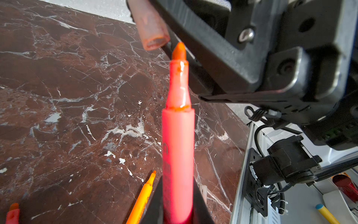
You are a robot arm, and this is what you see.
From the lens, pixel (101, 10) is about 20 in away.
From the lens, pixel (56, 163) is about 7 in away.
From the lens, pixel (304, 151) is about 11 in away.
